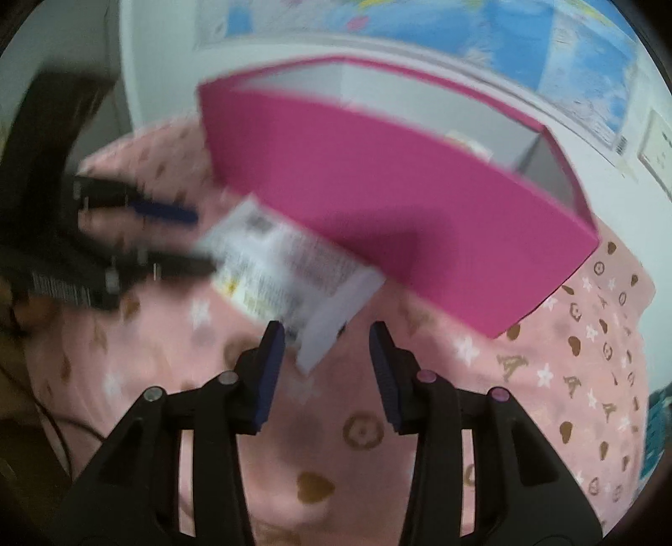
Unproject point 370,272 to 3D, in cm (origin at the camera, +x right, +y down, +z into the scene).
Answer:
(3.1, 0.5, 18.0)

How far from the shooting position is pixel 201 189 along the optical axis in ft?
0.78

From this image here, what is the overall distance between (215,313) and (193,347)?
2.8cm

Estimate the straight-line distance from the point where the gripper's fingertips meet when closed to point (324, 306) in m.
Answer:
0.04

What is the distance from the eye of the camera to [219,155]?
0.682 feet

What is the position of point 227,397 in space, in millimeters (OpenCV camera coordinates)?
(-30, 39, 66)

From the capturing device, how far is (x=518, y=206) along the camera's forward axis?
0.290 feet

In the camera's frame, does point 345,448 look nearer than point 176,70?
Yes

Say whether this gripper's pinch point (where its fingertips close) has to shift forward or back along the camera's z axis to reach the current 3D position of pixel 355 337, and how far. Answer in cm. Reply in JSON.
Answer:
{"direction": "forward", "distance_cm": 2.2}

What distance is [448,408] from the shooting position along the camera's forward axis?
2.51 inches

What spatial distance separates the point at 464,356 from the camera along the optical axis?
0.14 meters

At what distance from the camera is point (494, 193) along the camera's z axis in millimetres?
93

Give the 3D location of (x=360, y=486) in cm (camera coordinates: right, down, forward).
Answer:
(1.8, 11.3, 9.5)

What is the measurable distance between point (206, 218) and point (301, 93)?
0.19 meters

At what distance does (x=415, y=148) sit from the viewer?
0.341ft

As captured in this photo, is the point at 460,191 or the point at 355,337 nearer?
the point at 460,191

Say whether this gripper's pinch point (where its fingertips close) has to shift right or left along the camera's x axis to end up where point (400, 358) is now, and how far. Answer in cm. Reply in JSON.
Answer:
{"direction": "right", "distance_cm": 2.7}

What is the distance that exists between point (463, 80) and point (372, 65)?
0.414 ft

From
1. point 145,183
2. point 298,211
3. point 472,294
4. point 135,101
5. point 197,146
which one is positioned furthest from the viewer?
point 135,101

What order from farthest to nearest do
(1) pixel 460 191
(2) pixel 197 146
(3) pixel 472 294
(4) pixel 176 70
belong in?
(4) pixel 176 70, (2) pixel 197 146, (3) pixel 472 294, (1) pixel 460 191

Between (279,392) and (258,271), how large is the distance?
8.5cm

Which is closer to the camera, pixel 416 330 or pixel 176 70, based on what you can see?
pixel 416 330

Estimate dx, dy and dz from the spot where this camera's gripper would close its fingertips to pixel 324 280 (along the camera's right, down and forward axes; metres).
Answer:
(-0.003, -0.026, 0.047)

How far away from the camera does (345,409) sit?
123mm

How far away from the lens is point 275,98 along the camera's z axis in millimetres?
128

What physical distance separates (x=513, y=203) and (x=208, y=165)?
29.6 cm

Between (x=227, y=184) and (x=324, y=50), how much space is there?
30.6cm
